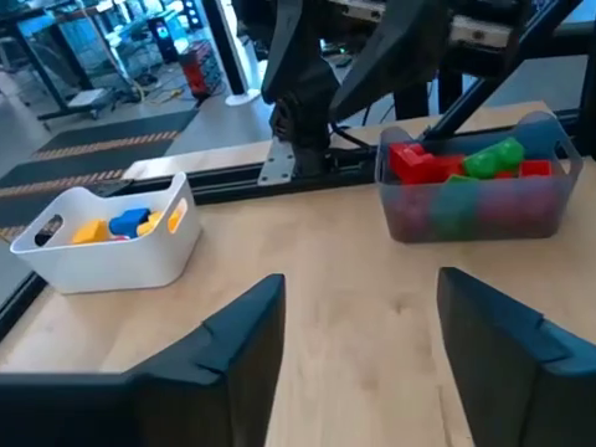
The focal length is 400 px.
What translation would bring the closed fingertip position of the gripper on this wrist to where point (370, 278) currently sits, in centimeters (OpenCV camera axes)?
(6.1, 3.7, 30.8)

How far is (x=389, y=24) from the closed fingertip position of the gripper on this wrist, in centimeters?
16.5

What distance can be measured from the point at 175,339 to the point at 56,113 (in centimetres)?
452.5

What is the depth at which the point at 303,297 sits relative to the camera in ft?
1.38

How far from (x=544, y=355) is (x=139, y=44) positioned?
5.25 meters

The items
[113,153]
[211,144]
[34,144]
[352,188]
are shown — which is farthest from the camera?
[34,144]

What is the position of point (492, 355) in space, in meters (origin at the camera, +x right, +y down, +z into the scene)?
(0.037, 0.025, 0.074)

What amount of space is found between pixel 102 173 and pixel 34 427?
10.647 feet

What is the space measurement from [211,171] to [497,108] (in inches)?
18.21

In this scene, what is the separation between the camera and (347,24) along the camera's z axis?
0.26 meters

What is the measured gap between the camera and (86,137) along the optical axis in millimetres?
3634

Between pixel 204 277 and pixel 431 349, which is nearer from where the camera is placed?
pixel 431 349

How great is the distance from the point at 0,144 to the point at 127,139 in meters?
1.61

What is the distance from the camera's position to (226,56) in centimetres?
335.9

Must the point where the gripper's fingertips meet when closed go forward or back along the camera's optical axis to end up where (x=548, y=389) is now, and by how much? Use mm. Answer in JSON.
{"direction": "back", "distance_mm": 51}

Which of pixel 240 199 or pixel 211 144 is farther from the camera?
pixel 211 144

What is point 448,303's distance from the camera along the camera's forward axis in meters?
0.09

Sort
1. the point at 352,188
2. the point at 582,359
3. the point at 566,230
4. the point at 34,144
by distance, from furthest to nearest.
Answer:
the point at 34,144
the point at 352,188
the point at 566,230
the point at 582,359

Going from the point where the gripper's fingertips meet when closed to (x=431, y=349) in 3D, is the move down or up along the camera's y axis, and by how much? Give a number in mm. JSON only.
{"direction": "down", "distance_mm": 87}

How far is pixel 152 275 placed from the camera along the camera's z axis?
47.3 cm

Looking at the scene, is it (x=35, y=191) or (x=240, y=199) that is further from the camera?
(x=35, y=191)

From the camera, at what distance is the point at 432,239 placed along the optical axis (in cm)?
43.2

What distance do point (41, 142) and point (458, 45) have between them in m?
4.38

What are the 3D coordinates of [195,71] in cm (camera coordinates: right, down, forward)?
(-89.9, -134.1, 359.5)

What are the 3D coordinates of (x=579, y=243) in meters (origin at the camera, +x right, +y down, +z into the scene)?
(0.280, 0.020, 0.384)

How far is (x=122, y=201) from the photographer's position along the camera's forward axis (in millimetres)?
591

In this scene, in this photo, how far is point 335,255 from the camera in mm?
459
